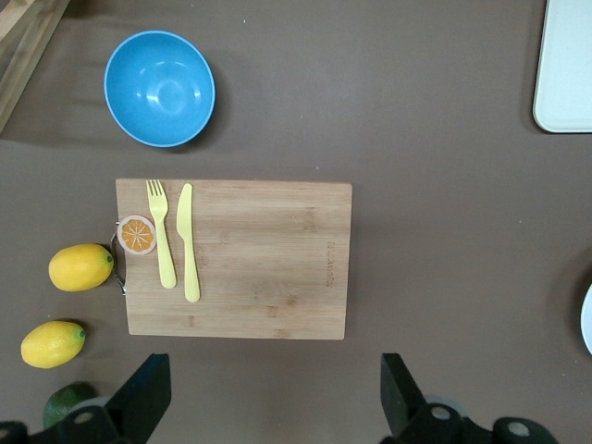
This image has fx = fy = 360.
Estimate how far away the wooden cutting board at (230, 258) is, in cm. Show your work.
True size ≈ 32.2 cm
Edges: (125, 256), (348, 261)
Size in pixels = √((348 - 125)² + (261 - 256)²) = 223 px
Distance from the camera = focal length × true size / size in pixels = 360 × 32.2 / 223 = 52.0 cm
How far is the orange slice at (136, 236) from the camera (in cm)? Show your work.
True size ≈ 5.6 cm
Edges: (136, 215), (136, 253)
Size in pixels = 253 - 215 = 38 px
Distance from the camera = focal length × true size / size in pixels = 360 × 5.6 / 38 = 53.1 cm
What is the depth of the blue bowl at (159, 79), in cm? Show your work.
True size ≈ 13.3 cm
Edges: (121, 126), (197, 50)
Size in pixels = √((197 - 121)² + (126 - 50)²) = 107 px
Distance from the camera = focal length × true size / size in pixels = 360 × 13.3 / 107 = 44.7 cm
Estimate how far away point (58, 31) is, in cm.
46.8
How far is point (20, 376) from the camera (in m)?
0.570
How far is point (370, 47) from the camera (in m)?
0.472
